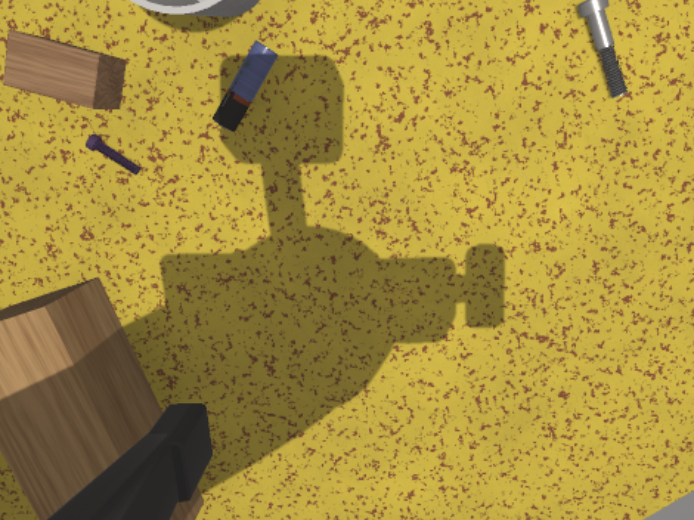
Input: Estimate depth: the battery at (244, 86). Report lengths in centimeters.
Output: 35.5 cm.
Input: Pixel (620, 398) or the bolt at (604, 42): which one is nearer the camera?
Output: The bolt at (604, 42).
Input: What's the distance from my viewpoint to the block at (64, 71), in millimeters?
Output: 339 mm.
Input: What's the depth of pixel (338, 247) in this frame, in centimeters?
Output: 38.6 cm.
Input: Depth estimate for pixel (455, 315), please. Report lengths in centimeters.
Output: 39.1 cm.
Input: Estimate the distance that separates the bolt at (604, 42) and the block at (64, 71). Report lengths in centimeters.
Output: 28.8 cm.
